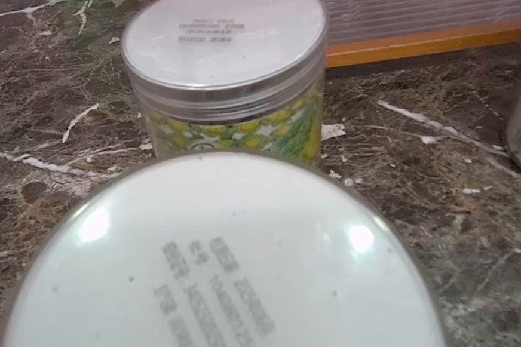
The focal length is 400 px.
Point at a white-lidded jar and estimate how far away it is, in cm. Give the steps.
Position in the image: (225, 49)
Opposite edges: (125, 61), (324, 71)
Span in the image = √((324 − 125)² + (71 − 61)²) = 199 px
Actual span ≈ 7.4 cm
Distance = focal length × actual span ÷ span in the image = 400 × 7.4 ÷ 199 = 14.9 cm
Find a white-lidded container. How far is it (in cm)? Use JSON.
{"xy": [217, 285], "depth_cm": 7.1}
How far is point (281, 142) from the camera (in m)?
0.151
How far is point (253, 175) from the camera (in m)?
0.082
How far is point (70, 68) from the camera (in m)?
0.348
